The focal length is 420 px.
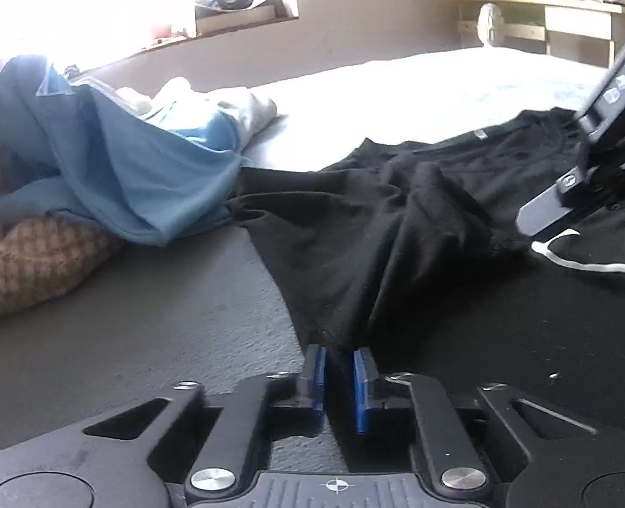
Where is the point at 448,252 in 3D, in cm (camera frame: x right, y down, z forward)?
(5.9, 0.0, 17.5)

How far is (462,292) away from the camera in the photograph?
0.172 m

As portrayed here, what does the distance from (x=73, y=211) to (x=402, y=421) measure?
0.205 m

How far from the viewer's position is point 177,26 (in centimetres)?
132.6

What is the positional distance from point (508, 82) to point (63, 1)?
153.4 centimetres

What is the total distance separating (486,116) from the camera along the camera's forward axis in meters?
0.405

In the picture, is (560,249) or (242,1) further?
(242,1)

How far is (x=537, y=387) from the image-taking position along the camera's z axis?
130 mm

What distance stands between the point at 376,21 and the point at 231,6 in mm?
549

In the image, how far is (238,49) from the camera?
131.4 cm

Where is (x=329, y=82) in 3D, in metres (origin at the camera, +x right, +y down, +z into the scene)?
(0.027, -0.299, 0.684)

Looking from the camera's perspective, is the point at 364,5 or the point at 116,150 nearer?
the point at 116,150

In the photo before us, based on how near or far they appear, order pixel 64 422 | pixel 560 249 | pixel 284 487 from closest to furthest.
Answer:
pixel 284 487 < pixel 64 422 < pixel 560 249

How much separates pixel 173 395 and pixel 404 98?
509mm

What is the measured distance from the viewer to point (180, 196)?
0.801 feet

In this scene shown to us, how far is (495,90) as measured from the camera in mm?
511

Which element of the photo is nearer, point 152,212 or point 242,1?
point 152,212

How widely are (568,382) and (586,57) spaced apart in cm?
140.3

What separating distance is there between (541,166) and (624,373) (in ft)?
0.638

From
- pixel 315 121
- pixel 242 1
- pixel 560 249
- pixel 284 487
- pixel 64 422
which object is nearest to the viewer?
pixel 284 487

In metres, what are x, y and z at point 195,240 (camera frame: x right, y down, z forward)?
(-0.071, -0.008, 0.249)

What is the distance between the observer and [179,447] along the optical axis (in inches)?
2.89

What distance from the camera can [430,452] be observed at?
0.209 ft
